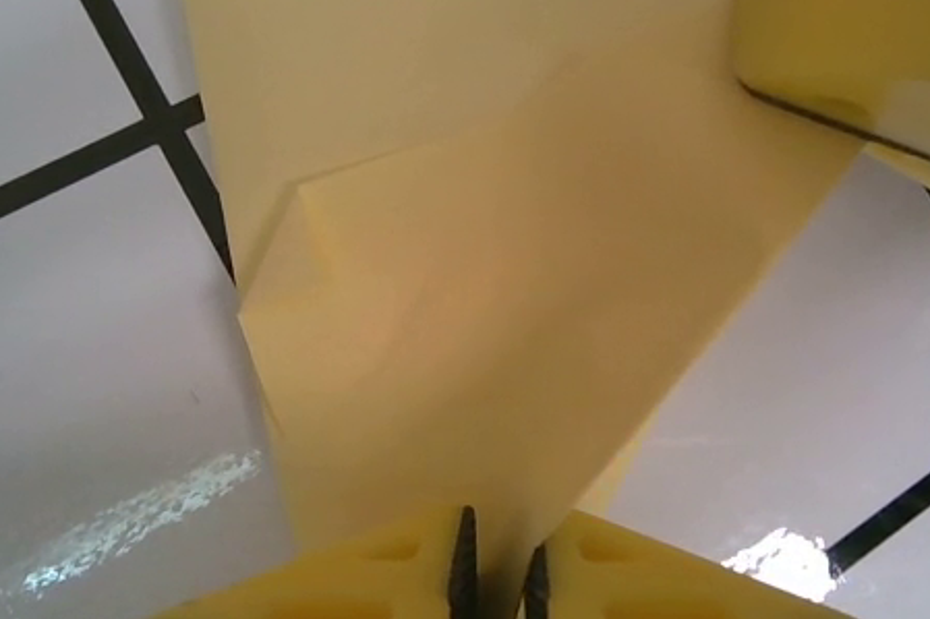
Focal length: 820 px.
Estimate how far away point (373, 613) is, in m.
0.071
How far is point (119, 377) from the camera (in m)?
0.105
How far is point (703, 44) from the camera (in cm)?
11.7
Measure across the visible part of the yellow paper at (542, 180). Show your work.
True span: about 9.0 cm
Endpoints: (220, 180), (833, 180)
Span in the image = 833 - 220 = 613 px
